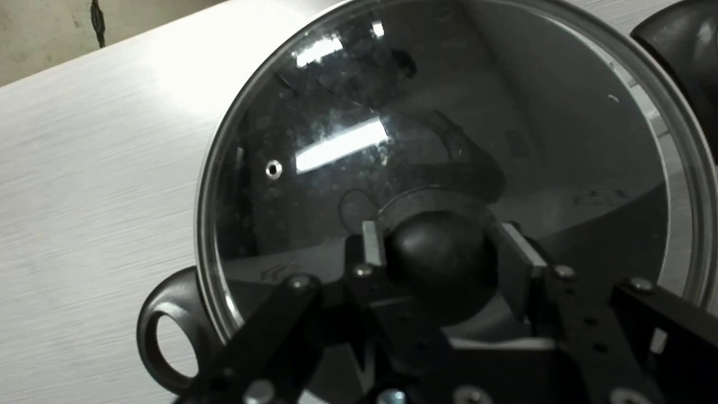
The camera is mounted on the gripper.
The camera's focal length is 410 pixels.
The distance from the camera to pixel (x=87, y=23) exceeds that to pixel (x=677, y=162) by 108 cm.
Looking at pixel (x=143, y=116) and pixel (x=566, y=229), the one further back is pixel (x=143, y=116).
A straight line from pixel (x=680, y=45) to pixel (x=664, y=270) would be 11 cm long.
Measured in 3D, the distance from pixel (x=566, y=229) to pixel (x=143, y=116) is 34 cm.
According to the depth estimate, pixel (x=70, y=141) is 37 cm from the camera.
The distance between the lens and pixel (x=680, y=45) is 20 cm.
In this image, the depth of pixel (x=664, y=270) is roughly 19 cm.
